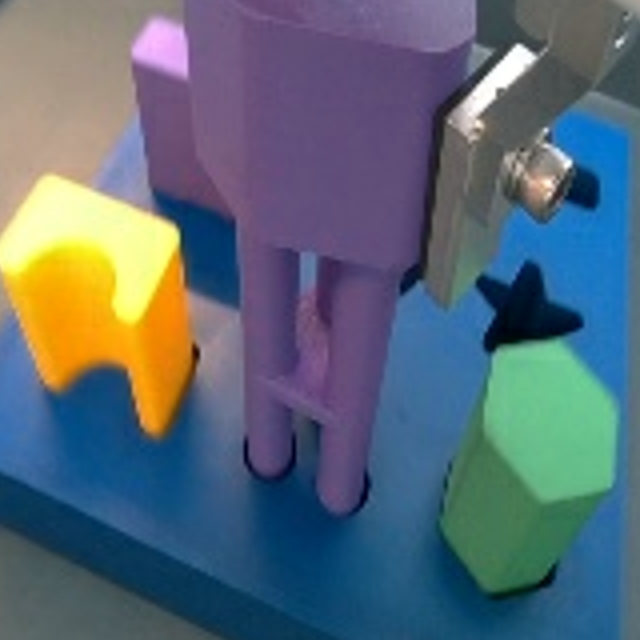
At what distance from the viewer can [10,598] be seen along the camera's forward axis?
0.24m

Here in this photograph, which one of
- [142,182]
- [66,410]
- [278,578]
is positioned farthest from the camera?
[142,182]

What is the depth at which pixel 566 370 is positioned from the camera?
0.18 metres

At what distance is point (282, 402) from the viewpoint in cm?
18.9

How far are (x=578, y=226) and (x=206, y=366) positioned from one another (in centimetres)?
17.2

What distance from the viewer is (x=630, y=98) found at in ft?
1.31

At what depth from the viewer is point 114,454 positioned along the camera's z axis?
21.3cm

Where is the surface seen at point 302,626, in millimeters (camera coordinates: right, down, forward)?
(-6, 72, 198)

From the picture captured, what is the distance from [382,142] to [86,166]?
0.875 feet

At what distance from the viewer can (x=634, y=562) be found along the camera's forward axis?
0.26m

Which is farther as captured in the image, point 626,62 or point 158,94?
point 626,62

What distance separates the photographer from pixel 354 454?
0.19 metres

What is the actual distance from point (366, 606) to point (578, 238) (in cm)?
16.0

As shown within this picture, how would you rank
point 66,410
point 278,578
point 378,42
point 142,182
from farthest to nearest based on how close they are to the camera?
1. point 142,182
2. point 66,410
3. point 278,578
4. point 378,42

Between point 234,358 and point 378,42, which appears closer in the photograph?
point 378,42

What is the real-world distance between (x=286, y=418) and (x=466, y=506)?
0.06m

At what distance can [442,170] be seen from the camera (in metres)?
0.11

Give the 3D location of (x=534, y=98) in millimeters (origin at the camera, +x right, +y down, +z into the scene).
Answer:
(36, -28, 104)

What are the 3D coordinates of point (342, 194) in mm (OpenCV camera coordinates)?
(4, -19, 124)

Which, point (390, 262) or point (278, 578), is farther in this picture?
point (278, 578)

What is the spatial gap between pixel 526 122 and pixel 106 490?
0.16 metres

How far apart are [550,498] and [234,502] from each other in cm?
10.0

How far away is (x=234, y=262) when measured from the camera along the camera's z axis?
254 mm
